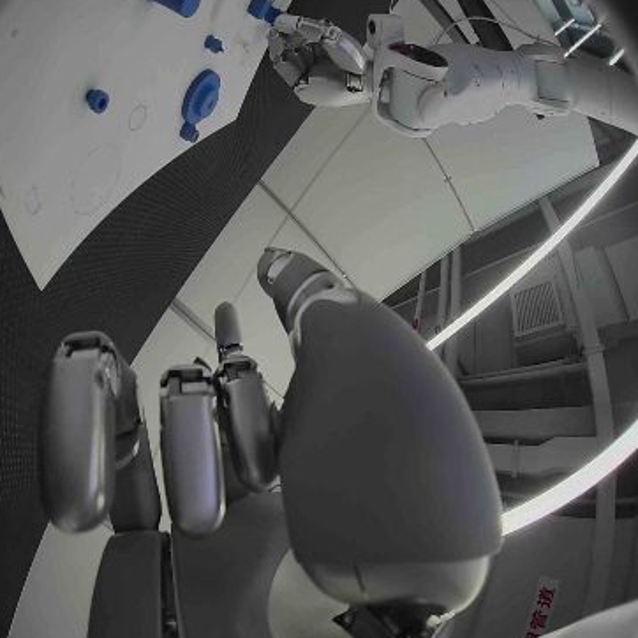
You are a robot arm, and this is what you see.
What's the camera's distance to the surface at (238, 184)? Close to 29.6 inches.
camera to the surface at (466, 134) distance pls Looks like 50.0 inches.
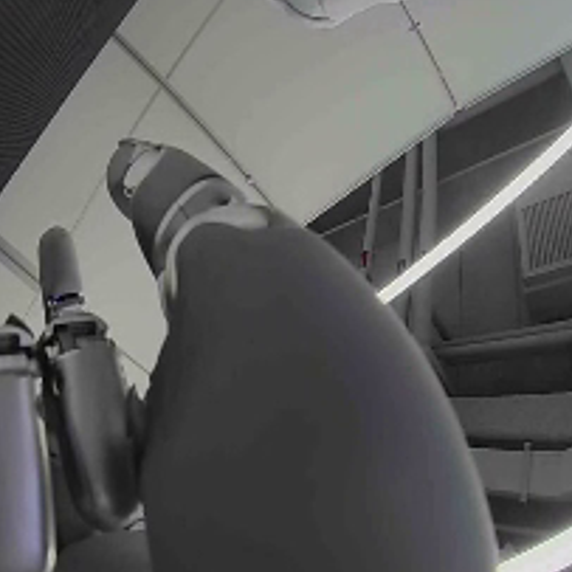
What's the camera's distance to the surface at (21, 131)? Close to 24.0 inches.
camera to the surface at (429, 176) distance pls Looks like 118.7 inches.
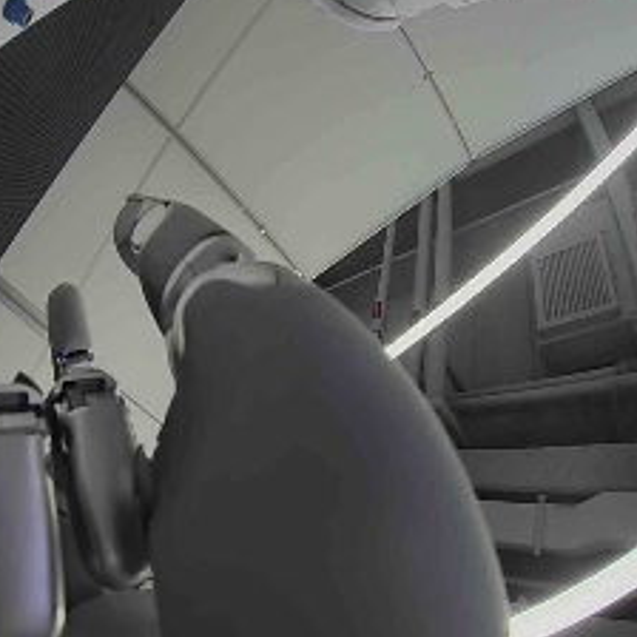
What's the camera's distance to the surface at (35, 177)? Close to 24.8 inches.
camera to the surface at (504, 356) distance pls Looks like 117.4 inches.
